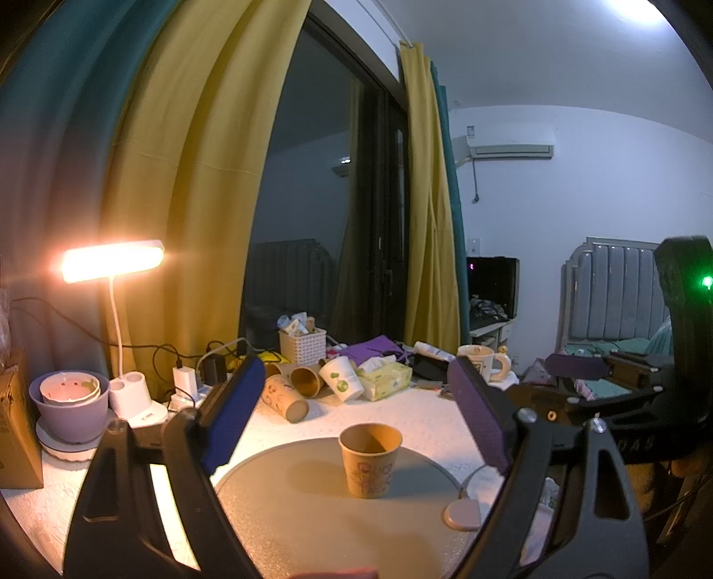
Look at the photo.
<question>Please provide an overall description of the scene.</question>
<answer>The photograph shows a white desk in a bedroom, viewed between the two jaws of a gripper, with a paper cup standing on a round grey mat. Further cups, a lit lamp, bowls, a basket and assorted items are arranged around the desk. Behind it are yellow and blue-green curtains, a dark window, a wall-mounted air conditioner and a bed with a grey headboard.</answer>
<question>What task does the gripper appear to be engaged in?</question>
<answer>Possibly reaching for a paper cup.</answer>
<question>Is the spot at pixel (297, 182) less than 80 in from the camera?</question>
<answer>Yes</answer>
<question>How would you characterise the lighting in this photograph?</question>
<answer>The lighting is uneven, with an overexposed warm lamp on the left and cooler, dimmer light across the rest of the room.</answer>
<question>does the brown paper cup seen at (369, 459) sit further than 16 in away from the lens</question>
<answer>No</answer>
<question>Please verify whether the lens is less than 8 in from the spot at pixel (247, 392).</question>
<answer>Yes</answer>
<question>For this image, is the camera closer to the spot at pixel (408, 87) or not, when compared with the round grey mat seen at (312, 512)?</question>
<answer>No</answer>
